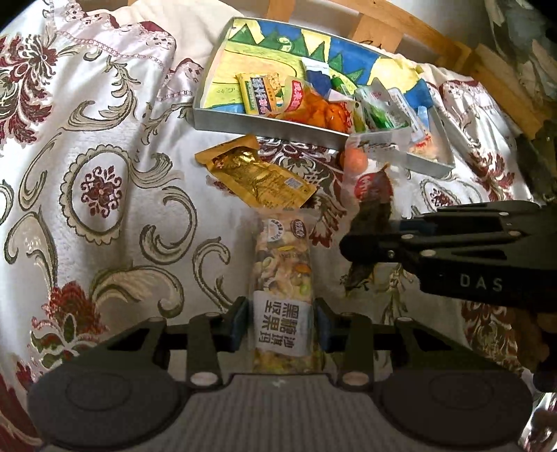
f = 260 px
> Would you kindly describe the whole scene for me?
A black gripper is holding a small, shiny packet above a pale surface covered with a floral and swirl pattern. Behind it, a colourful tray holds several more small packets, and a gold packet lies just in front of the tray. Part of a wooden frame and another black gripping device are also visible.
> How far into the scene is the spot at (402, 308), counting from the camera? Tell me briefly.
Roughly 0.192 metres.
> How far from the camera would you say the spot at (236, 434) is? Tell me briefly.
Roughly 0.040 metres from the viewpoint.
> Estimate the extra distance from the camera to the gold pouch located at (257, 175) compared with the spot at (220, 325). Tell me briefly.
My estimate is 0.126 metres.
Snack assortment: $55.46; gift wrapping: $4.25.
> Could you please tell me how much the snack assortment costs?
It costs $55.46.
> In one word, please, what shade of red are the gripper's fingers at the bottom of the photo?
Black
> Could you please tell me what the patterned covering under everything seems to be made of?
It seems to be made of fabric.
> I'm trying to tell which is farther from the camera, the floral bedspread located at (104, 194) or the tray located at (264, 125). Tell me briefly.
I think the tray.
